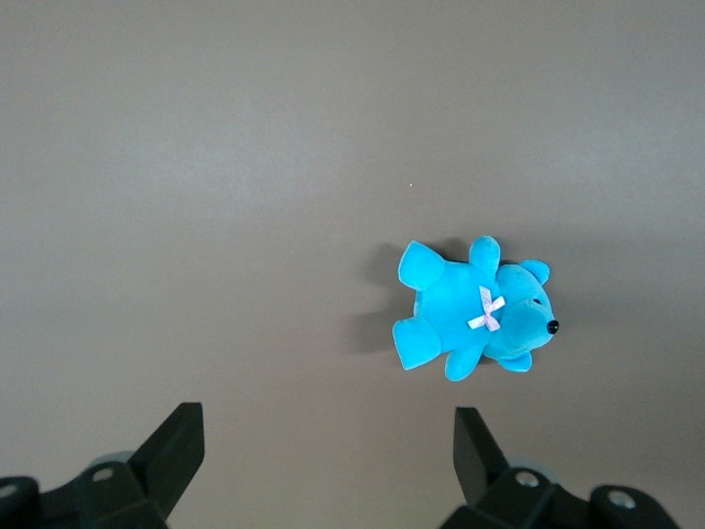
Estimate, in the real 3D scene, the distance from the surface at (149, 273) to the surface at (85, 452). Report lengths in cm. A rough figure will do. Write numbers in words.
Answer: thirty centimetres
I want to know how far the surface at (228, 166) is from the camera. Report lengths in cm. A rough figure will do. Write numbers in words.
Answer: fifty-three centimetres
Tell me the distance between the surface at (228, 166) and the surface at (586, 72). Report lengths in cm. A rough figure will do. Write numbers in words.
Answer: forty-four centimetres
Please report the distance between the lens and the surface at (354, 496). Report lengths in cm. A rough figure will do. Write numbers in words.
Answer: sixty centimetres
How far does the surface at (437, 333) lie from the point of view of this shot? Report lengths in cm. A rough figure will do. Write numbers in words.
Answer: fifty centimetres
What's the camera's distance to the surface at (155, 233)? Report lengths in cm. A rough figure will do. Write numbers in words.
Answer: fifty-five centimetres
